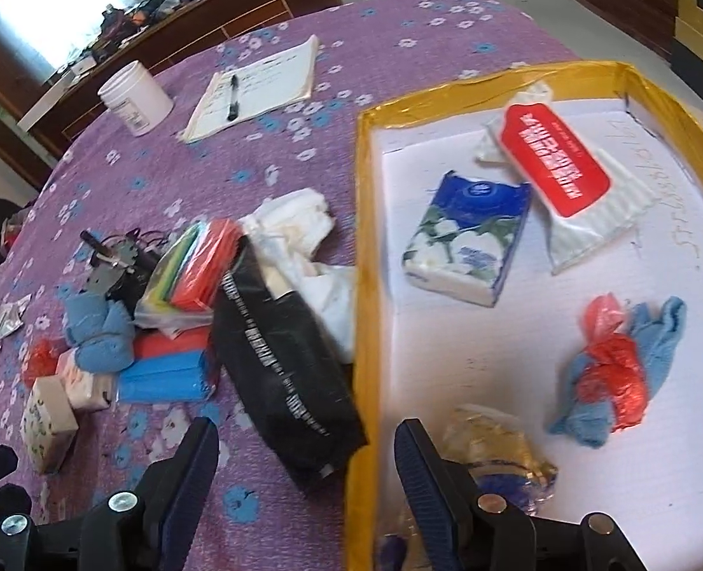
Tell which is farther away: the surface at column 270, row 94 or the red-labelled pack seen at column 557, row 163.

surface at column 270, row 94

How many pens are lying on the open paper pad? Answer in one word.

One

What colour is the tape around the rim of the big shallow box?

Golden yellow

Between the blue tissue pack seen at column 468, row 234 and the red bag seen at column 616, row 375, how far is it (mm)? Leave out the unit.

100

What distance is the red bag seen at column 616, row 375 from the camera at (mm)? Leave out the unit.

127

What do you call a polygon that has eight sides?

A polygon with eight sides is called an octagon.

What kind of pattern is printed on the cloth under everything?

Small white and blue flowers

